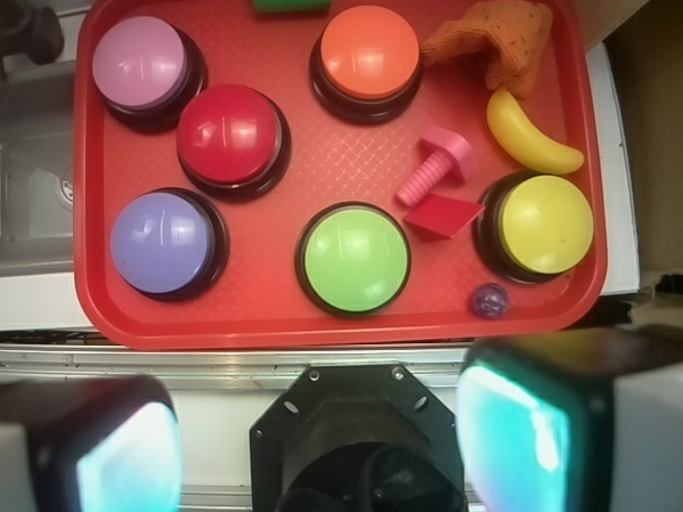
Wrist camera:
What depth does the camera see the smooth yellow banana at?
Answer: 28.5 centimeters.
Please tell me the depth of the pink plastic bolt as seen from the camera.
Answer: 27.7 centimeters.
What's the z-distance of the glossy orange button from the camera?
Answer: 26.6 centimeters.
